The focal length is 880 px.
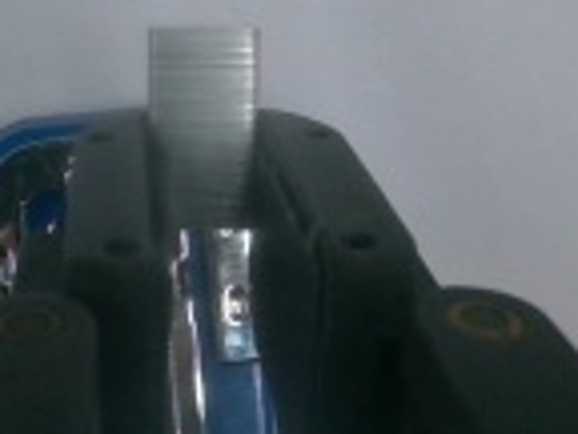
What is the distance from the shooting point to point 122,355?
0.074m

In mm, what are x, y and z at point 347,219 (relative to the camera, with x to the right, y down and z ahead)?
(5, 0, 83)

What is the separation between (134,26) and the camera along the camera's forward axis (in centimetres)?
17.4

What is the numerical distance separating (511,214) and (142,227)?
0.129 m

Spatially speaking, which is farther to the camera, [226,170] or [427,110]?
[427,110]

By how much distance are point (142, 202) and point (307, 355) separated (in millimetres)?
20

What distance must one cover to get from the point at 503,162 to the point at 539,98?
0.015m

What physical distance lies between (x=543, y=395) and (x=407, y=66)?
12.8 centimetres

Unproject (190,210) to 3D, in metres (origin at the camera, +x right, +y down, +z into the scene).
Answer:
(-0.011, -0.001, 0.099)

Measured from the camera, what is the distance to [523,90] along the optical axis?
0.629ft

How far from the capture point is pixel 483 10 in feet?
0.618

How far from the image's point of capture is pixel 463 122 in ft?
0.623

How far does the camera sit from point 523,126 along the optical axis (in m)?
0.193

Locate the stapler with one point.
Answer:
[18, 194]

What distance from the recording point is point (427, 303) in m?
0.077

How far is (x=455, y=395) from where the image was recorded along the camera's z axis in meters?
0.066

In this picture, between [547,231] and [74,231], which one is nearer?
[74,231]
